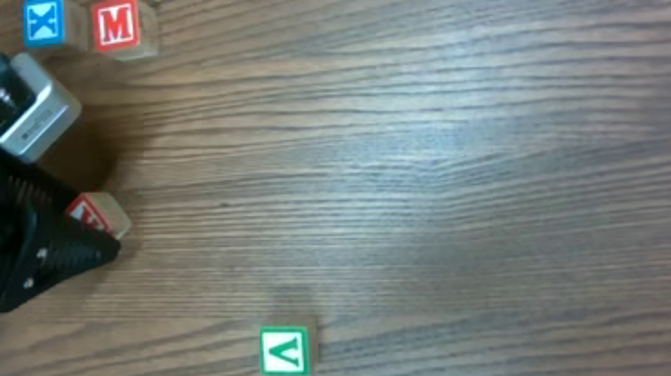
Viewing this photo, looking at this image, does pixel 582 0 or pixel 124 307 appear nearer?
pixel 582 0

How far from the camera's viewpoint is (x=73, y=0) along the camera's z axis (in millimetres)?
371

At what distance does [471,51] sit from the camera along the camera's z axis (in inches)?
13.82

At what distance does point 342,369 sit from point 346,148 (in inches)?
5.36

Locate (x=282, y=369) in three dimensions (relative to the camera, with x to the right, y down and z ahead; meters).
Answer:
(-0.031, 0.106, 0.339)

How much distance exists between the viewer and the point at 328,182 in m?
0.364

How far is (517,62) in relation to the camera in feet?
1.140

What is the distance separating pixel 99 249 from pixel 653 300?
312 millimetres

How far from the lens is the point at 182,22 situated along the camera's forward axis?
0.378 meters

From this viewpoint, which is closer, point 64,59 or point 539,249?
point 539,249

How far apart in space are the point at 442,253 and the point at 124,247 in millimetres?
207

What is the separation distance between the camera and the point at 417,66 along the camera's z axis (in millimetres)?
356

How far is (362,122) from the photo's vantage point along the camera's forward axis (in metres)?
0.361

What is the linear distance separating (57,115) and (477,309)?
255 mm

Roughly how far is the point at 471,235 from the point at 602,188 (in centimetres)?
7.2

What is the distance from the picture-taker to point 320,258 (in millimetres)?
365

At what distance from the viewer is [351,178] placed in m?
0.362

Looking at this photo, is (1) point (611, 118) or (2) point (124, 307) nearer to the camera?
(1) point (611, 118)

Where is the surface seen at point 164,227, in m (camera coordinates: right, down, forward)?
(-0.114, 0.027, 0.381)

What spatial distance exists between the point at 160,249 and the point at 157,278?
0.066 ft

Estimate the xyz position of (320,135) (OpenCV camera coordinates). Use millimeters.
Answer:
(-10, -32, 365)
